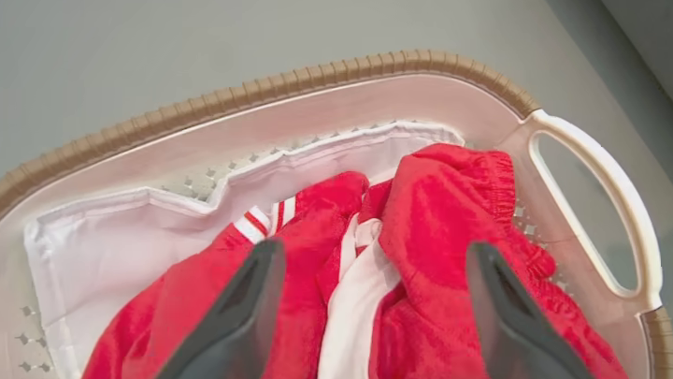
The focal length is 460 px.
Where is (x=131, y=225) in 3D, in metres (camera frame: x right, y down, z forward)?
(-0.105, 0.018, 0.238)

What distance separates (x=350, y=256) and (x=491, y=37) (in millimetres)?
342

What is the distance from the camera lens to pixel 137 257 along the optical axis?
246 mm

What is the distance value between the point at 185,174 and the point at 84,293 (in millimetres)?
77

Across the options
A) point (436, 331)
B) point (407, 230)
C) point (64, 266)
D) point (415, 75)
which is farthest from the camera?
point (415, 75)

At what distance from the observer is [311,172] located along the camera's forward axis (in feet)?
0.94

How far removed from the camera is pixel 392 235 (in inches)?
7.69

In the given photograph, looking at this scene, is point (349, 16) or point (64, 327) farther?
point (349, 16)

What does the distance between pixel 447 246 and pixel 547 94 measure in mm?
318

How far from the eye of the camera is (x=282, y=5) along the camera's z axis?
0.44m

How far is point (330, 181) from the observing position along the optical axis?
0.931 feet

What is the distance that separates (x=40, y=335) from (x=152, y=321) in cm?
6.8

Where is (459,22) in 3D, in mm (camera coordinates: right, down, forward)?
(125, -167, 464)

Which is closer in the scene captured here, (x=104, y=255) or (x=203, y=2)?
(x=104, y=255)

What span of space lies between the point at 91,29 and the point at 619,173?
0.41 meters

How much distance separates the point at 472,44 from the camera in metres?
0.46

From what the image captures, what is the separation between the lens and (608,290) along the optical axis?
0.725ft

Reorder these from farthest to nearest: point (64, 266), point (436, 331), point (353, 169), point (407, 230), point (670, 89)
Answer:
point (670, 89)
point (353, 169)
point (64, 266)
point (407, 230)
point (436, 331)

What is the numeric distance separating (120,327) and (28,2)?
334 mm

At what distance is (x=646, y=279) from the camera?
198 millimetres

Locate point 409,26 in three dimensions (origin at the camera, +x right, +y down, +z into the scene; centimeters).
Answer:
(7.3, -15.8, 45.3)

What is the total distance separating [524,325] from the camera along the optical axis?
0.254ft

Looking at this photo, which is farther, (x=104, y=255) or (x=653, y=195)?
(x=653, y=195)
